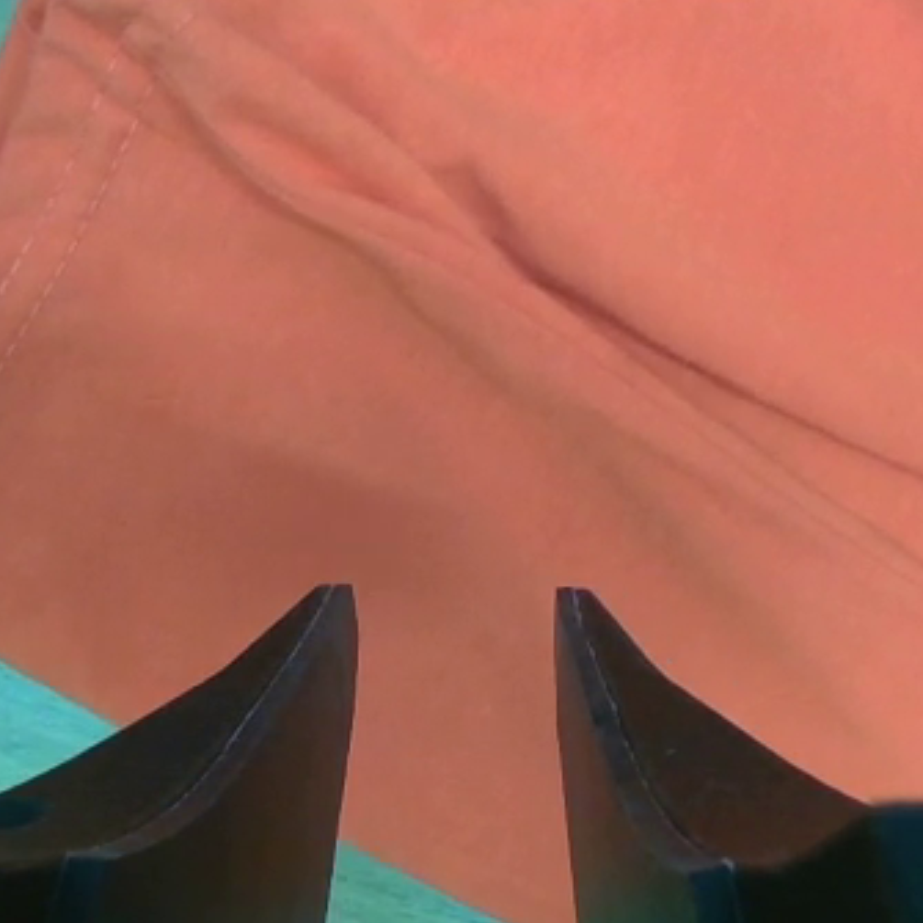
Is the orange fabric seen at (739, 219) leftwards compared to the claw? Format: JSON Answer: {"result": false}
